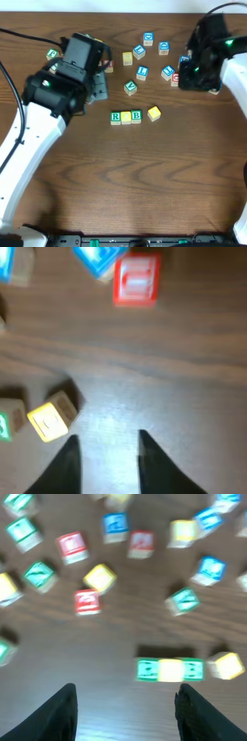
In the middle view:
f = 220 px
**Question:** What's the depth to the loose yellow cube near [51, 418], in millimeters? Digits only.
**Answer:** 197

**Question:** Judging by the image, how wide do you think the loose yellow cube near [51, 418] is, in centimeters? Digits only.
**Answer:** 4.1

